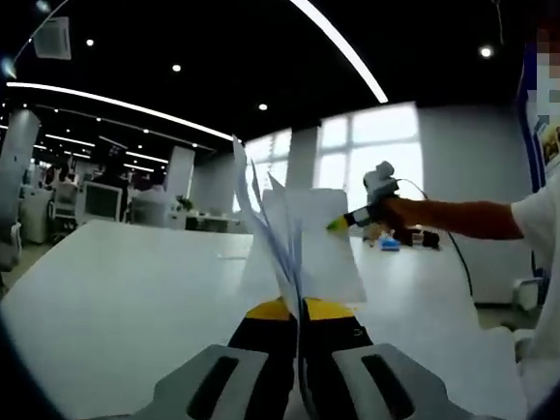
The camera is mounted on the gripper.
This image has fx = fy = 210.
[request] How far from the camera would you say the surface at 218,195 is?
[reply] 556 centimetres
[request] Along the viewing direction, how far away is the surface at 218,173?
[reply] 581 centimetres
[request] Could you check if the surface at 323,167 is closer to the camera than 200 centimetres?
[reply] no
